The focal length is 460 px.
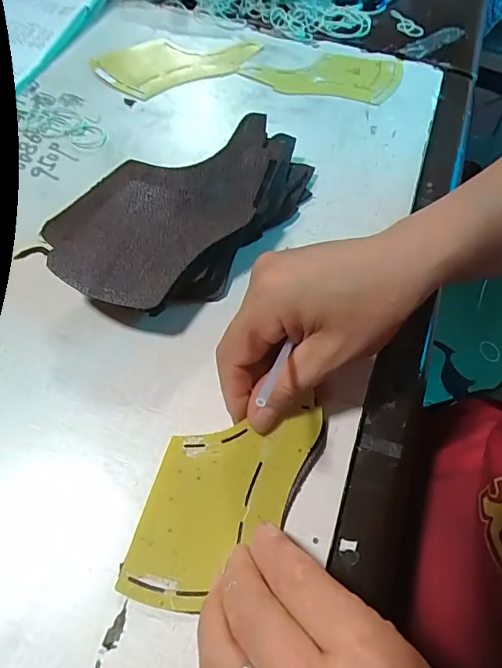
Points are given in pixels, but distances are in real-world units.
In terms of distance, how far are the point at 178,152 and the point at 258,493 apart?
282mm

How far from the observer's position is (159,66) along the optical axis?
430 mm

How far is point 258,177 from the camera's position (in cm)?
30.2

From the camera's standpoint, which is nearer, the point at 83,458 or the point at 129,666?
the point at 129,666

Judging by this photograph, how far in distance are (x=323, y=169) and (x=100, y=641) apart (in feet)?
1.110

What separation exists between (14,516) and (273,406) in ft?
0.482

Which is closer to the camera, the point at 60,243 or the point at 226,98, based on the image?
the point at 60,243

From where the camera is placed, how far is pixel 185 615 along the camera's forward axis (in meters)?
0.215

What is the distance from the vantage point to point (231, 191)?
0.972 feet

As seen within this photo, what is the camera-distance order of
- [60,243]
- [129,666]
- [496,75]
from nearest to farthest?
[129,666], [60,243], [496,75]

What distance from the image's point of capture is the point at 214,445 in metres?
0.245

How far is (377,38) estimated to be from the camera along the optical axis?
0.467 metres

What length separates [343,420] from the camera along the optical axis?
26.5 cm

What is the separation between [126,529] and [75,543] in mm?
26

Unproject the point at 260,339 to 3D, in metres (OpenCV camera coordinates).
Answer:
(0.005, 0.002, 0.225)

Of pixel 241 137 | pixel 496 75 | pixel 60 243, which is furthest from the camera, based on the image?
pixel 496 75

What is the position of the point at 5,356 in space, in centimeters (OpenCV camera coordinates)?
(-15.1, 1.4, 28.0)

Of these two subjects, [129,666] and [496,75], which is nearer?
[129,666]

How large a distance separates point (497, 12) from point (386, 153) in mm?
851

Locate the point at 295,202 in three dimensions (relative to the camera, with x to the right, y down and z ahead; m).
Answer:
(0.034, -0.098, 0.341)

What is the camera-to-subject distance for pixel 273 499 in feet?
0.782

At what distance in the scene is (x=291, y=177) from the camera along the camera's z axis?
13.58 inches

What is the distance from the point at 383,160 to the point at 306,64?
149mm
